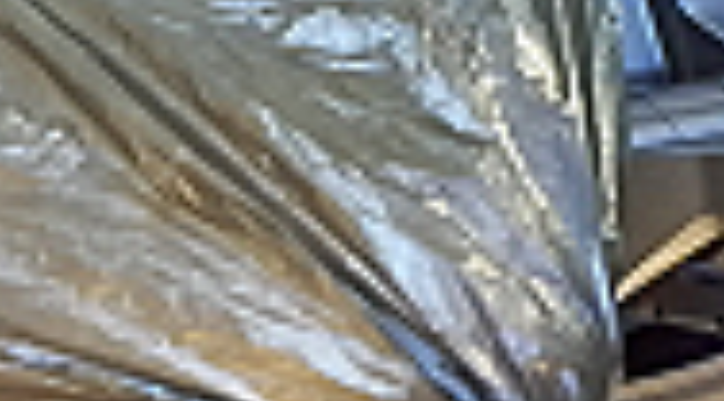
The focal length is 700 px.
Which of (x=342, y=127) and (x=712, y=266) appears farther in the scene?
(x=712, y=266)

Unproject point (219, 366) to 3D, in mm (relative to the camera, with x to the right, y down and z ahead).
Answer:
(-25, 29, 127)

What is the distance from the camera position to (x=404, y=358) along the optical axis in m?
0.12

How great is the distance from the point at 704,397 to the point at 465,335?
1.359 feet

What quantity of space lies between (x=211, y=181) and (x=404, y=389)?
5.2 cm

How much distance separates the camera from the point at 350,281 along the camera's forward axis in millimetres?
127

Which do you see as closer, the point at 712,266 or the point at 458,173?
the point at 458,173

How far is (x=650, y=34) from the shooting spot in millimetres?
500

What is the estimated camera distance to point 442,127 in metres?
0.14

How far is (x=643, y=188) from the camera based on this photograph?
11.50 inches

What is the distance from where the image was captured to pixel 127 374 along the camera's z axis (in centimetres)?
12.9

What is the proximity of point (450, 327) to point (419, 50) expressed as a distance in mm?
55

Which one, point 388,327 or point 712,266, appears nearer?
point 388,327

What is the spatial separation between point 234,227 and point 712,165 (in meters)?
0.22

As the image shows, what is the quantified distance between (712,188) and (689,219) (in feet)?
0.05

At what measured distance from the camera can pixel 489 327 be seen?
125 millimetres

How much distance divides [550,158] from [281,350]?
0.206ft

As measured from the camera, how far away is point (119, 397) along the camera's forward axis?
12.9 centimetres

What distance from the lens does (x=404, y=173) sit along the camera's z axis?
13.1cm

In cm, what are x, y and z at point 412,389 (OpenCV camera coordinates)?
(0.9, 3.2, 12.4)

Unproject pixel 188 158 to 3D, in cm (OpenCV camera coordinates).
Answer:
(-3.3, -0.8, 13.6)
